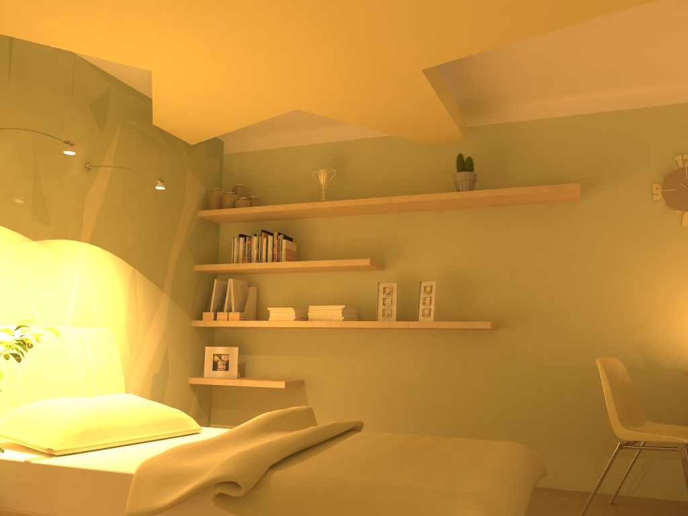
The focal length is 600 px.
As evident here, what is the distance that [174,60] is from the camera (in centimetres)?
284

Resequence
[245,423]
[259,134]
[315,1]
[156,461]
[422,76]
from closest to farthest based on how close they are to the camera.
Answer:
[156,461] < [315,1] < [245,423] < [422,76] < [259,134]

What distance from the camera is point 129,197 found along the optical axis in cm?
368

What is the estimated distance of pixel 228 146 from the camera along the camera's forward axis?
15.4ft

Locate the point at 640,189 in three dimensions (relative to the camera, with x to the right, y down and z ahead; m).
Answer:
(1.79, -0.42, 3.60)

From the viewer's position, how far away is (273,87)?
3124mm

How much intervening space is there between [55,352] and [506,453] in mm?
2189

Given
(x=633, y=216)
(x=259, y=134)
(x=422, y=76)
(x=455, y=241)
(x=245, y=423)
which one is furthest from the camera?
(x=259, y=134)

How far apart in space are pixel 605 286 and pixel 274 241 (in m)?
2.17

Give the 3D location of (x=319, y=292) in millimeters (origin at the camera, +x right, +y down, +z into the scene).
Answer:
(-175, 247, 4255)

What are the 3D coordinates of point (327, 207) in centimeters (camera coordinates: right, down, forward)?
(-11, -34, 402)

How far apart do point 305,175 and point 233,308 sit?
3.64 feet

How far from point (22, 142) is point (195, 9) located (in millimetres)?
1228

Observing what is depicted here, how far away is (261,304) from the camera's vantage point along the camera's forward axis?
4409 millimetres

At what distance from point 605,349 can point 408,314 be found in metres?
1.22

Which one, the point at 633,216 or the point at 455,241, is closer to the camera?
the point at 633,216

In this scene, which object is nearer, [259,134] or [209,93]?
[209,93]

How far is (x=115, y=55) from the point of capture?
280 cm

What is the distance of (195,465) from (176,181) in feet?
8.41

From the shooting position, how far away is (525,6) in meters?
2.34

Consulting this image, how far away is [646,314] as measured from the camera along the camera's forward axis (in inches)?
138

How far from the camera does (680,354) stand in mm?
3404

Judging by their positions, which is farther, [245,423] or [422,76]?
[422,76]
